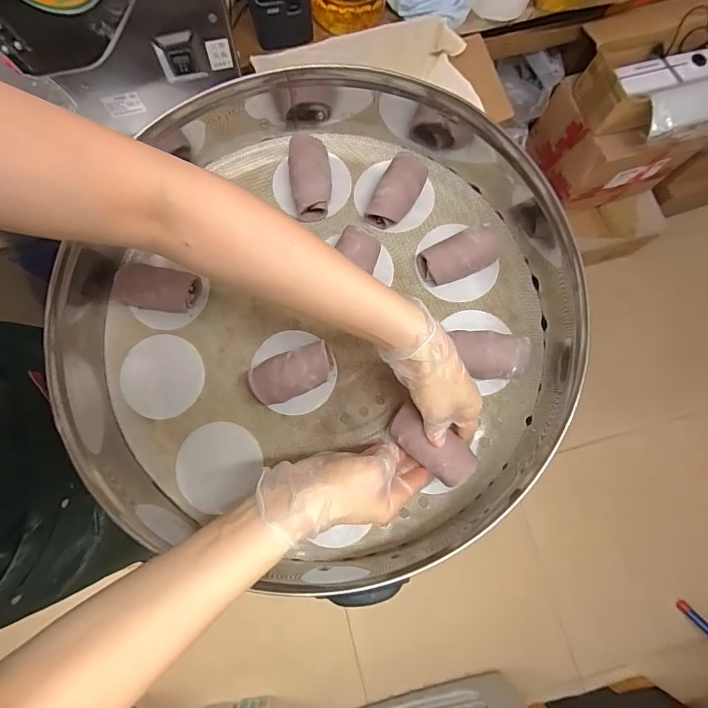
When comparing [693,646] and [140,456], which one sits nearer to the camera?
[140,456]

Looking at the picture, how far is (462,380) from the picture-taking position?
0.350 meters

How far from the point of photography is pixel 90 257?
47.9 centimetres

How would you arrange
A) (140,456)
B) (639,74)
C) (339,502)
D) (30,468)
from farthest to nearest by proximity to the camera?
(639,74) > (140,456) > (30,468) > (339,502)

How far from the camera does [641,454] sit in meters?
1.342

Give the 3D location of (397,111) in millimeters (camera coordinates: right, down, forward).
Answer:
(57, -337, 578)

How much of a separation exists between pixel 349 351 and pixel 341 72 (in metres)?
0.297

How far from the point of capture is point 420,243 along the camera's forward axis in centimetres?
49.9

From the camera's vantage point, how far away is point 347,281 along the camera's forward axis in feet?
1.000

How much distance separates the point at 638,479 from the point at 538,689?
66.2cm

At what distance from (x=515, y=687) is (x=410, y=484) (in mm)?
1156

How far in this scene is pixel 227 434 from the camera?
0.461m

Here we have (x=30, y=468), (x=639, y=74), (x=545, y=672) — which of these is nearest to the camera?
(x=30, y=468)

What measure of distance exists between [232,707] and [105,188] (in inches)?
54.08

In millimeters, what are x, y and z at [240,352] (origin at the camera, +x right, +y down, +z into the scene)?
(-134, -2, 475)

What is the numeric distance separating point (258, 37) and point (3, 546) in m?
1.009

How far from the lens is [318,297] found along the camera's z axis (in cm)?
30.7

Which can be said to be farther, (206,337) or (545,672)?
(545,672)

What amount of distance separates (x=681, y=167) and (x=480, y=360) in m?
1.182

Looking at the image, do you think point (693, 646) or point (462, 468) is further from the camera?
point (693, 646)

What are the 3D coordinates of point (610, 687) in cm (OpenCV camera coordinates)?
(68.5, 89.9, 116.3)

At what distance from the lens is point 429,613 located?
1.285 m

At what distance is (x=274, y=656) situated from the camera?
1200 millimetres
